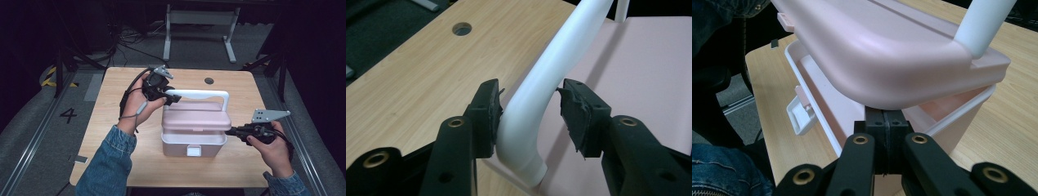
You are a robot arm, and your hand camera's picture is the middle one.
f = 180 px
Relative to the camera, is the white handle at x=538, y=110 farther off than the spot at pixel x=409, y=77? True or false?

false

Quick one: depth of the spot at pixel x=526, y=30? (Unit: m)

Close to 0.452 m.

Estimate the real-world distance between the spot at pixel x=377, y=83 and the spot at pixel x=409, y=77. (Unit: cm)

~6.4 cm

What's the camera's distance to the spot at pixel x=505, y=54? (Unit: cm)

About 41.4 cm from the camera.

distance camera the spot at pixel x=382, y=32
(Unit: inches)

51.6 in from the camera.

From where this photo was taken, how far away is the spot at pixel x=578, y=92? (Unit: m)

I'd say 0.092 m.

